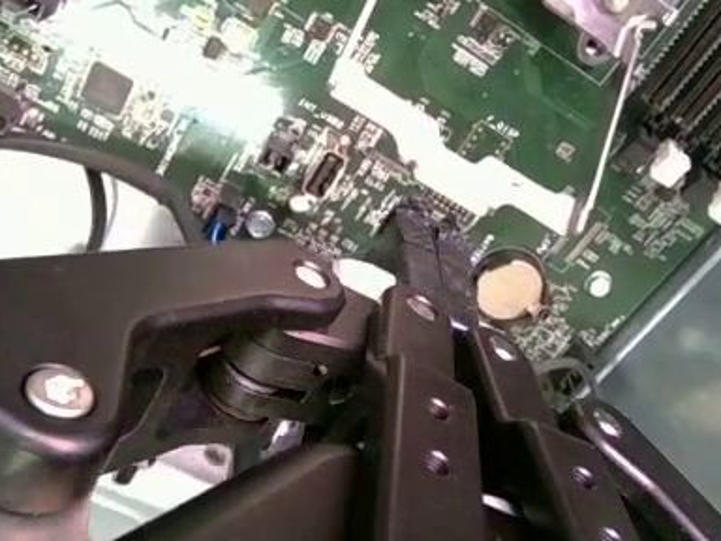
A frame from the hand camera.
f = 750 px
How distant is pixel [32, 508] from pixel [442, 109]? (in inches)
approximately 6.0 in

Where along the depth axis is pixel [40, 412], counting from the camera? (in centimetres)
approximately 6.6 cm

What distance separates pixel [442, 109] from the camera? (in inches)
approximately 7.8 in

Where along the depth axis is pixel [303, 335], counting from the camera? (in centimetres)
approximately 11.2 cm

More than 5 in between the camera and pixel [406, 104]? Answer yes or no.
yes

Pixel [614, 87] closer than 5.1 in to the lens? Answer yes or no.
no

